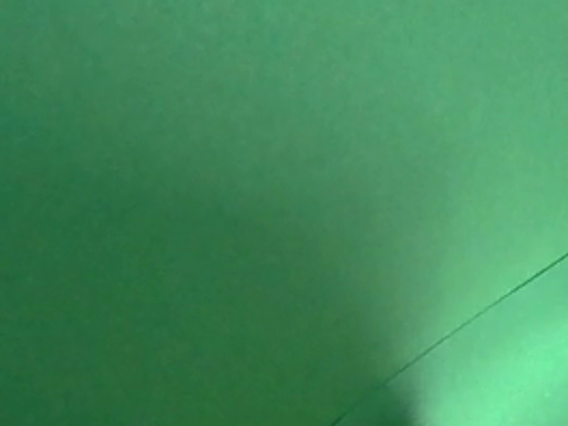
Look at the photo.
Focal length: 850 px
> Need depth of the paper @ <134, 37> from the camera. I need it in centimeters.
6.0
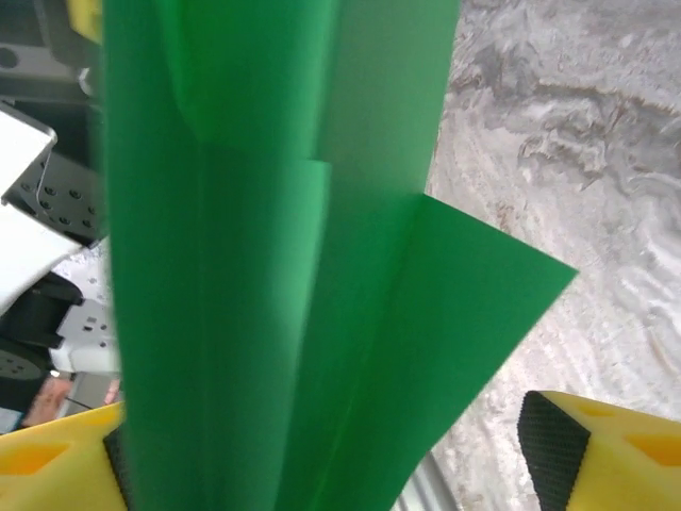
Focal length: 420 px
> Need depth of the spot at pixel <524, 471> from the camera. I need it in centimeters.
27.3
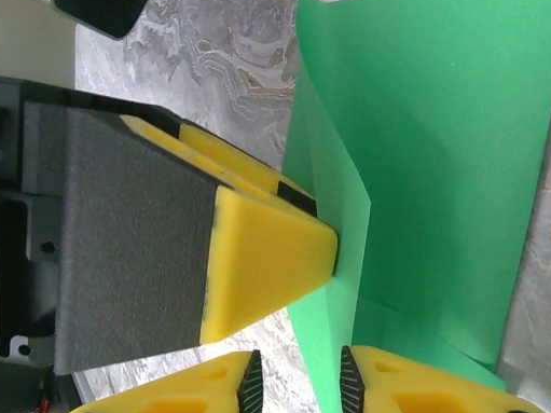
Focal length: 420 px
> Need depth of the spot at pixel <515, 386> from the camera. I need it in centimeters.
9.5
